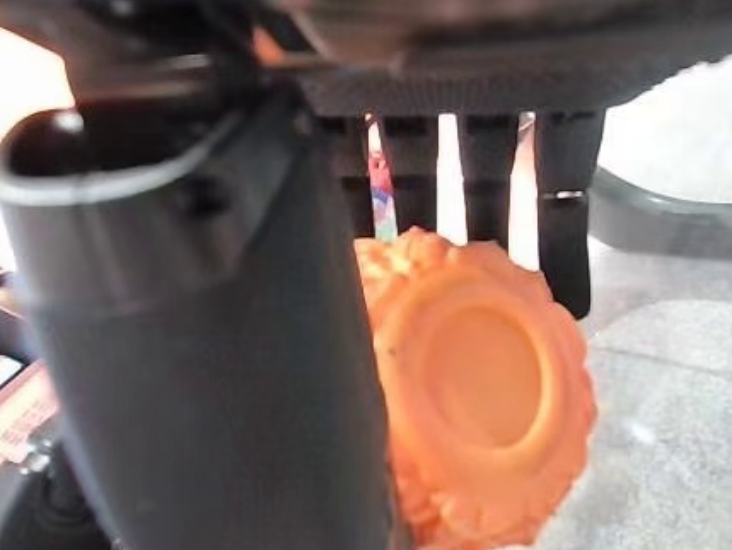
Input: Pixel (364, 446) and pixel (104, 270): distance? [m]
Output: It comes to 0.036 m.
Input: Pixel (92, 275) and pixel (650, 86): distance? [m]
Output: It comes to 0.068 m.
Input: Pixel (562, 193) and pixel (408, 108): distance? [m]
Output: It comes to 0.073 m.
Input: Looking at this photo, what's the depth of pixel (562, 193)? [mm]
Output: 132 mm, roughly.
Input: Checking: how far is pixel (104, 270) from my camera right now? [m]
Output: I'd say 0.047 m.
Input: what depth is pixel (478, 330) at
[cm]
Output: I'd say 10.0 cm.
